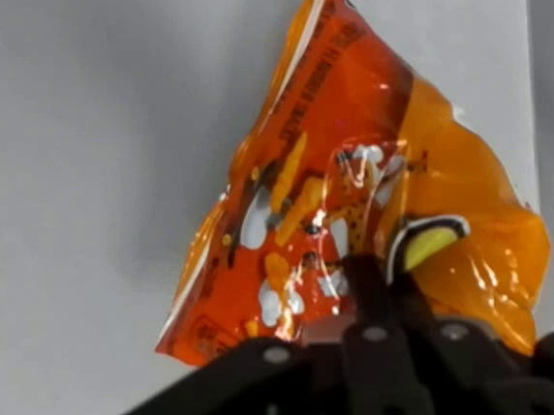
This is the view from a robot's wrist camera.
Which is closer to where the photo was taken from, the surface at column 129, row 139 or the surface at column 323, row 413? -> the surface at column 323, row 413
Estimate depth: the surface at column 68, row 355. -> 0.259 meters
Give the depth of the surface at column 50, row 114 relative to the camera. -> 0.227 meters
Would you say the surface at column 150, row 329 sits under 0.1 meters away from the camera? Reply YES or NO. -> NO
